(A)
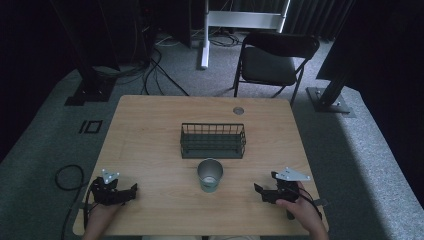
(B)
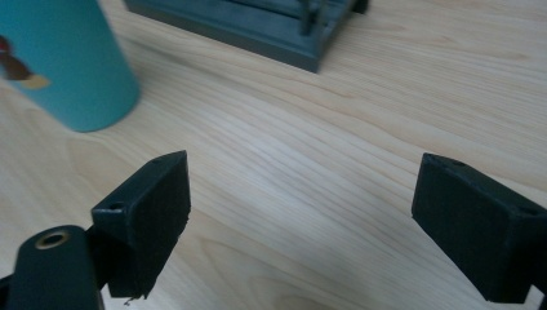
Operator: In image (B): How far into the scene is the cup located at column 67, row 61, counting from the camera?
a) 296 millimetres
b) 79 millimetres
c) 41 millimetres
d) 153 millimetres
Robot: d
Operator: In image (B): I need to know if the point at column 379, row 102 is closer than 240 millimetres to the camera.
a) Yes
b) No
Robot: a
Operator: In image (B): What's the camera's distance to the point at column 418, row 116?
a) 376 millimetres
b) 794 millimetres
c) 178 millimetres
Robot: c
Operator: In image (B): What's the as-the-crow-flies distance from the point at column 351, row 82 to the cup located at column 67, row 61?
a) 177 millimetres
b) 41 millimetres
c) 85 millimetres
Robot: a
